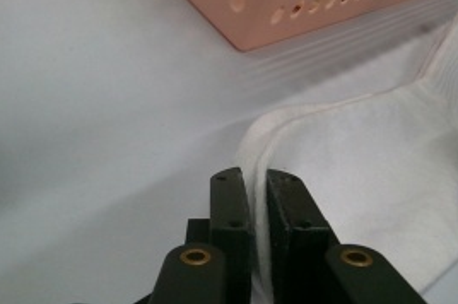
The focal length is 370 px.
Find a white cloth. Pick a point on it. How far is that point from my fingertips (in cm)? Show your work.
Where the fingertips would meet: at (246, 219), depth ≈ 11.4 cm
White cloth: at (390, 152), depth ≈ 17.5 cm
Ahead = object depth - fingertip depth = 17.5 - 11.4 = 6.1 cm
Right of the fingertips ≈ 7.4 cm
Down from the fingertips ≈ -2.7 cm
Distance = sqrt(ahead^2 + right^2 + down^2) = sqrt(6.1^2 + 7.4^2 + (-2.7)^2) = 10.0 cm
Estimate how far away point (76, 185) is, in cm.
12.4
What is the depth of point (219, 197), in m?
0.092
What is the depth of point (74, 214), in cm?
11.9
